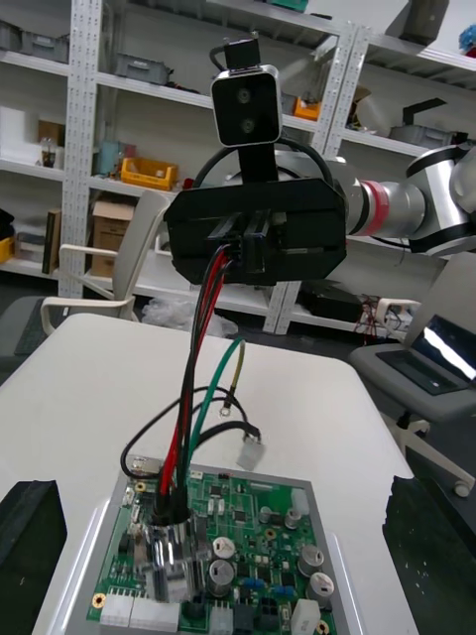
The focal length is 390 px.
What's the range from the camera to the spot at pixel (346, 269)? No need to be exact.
3.1m.
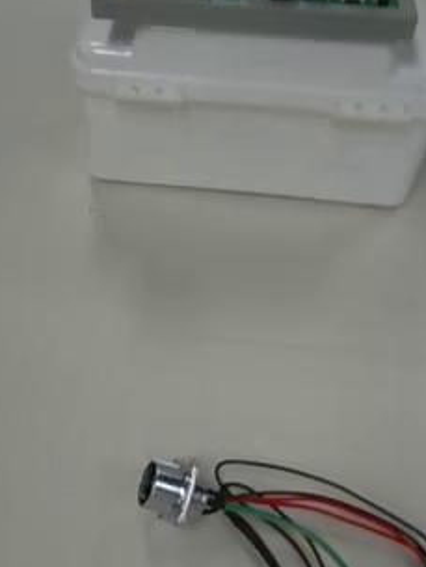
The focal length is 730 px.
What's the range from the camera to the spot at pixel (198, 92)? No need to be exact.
0.5m.
